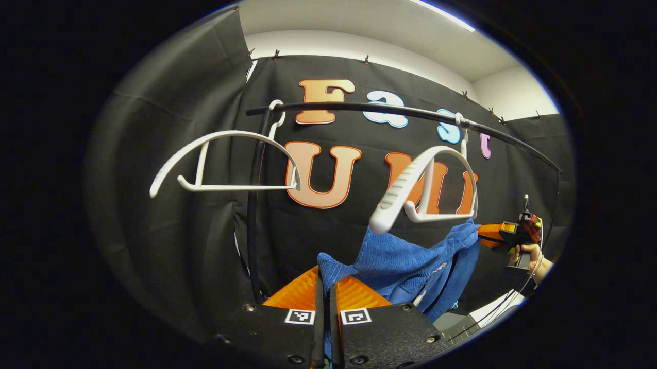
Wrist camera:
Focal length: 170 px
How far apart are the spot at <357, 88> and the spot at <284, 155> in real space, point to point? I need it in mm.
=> ~507 mm
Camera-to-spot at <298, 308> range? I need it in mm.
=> ~68 mm
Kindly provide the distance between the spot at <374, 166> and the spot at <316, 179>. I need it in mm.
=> ~247 mm
